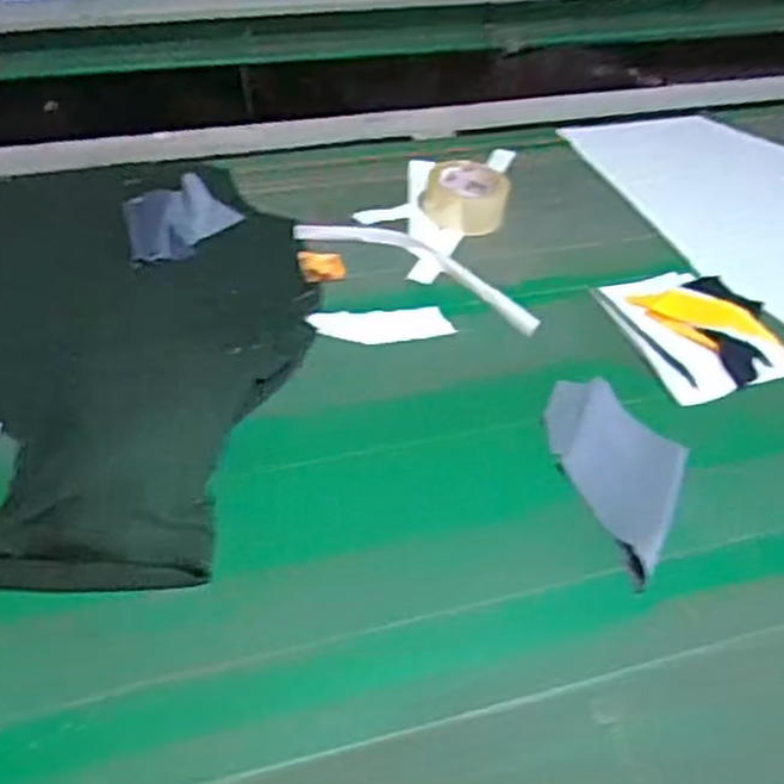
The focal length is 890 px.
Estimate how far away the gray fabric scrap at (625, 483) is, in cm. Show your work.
Opposite edges: (558, 381), (664, 544)
Physical size ~ 17.7 cm
Apparent size = sqrt((664 - 558)**2 + (544 - 381)**2) = 194 px
Depth = focal length * physical size / apparent size = 890 * 17.7 / 194 = 81.2 cm
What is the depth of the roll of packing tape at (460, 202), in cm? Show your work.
Opposite edges: (420, 198), (509, 198)
Physical size ~ 11.4 cm
Apparent size = 509 - 420 = 89 px
Depth = focal length * physical size / apparent size = 890 * 11.4 / 89 = 114.0 cm
